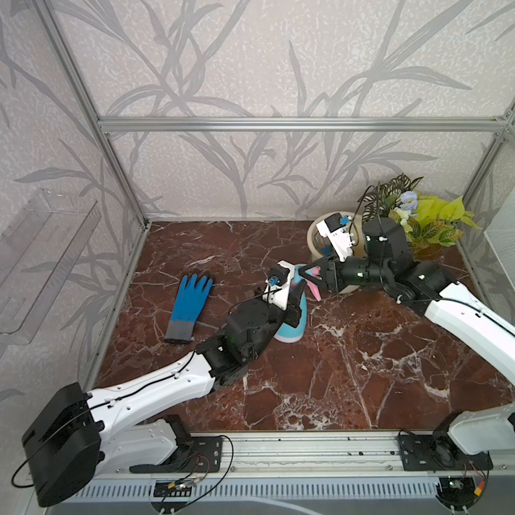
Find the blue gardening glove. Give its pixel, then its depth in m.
(192, 294), 1.009 m
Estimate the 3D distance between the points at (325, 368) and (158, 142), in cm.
83.7
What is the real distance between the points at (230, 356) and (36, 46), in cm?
82.4
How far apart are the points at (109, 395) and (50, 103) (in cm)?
73.4
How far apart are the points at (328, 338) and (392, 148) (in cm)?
62.6
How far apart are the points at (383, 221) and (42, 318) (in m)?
0.653
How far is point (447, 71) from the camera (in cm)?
87.8
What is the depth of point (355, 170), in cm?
112.3
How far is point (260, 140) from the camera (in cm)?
103.0
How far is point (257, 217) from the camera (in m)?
1.271
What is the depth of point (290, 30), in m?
0.801
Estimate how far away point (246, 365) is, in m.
0.581
